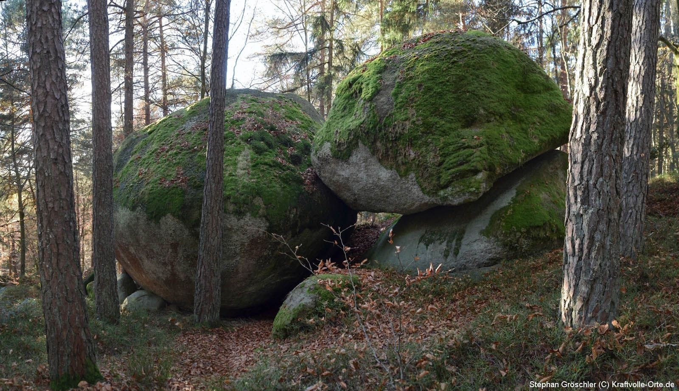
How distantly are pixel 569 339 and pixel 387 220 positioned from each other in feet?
31.0

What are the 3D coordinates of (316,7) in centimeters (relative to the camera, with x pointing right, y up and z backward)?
(-96, 800, -1761)

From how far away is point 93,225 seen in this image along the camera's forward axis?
7371 millimetres

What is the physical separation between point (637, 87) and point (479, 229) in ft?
11.2

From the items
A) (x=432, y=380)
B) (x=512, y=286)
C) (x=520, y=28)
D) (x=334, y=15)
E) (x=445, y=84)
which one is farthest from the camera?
(x=334, y=15)

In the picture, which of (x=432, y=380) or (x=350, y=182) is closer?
(x=432, y=380)

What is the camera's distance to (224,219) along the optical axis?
810 cm

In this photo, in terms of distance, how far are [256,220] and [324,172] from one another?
178 centimetres

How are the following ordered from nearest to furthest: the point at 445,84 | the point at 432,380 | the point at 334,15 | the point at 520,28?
the point at 432,380 < the point at 445,84 < the point at 520,28 < the point at 334,15

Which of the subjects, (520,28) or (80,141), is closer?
(520,28)

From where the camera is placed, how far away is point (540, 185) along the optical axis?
26.1 feet

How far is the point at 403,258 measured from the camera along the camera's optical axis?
8.33 meters

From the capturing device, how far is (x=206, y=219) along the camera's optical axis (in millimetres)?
7438

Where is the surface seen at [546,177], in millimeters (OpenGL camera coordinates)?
(4063, 358, -8141)

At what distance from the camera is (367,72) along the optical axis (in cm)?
886

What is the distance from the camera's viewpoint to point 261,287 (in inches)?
336

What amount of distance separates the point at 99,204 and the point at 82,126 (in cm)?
1201

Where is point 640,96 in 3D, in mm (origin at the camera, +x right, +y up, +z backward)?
(4872, 1600, -6707)

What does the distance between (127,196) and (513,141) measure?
7983 millimetres

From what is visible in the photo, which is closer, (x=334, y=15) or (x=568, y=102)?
(x=568, y=102)

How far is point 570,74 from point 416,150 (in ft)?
40.6

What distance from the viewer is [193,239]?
8.27 metres

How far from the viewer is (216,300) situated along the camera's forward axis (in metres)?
7.55
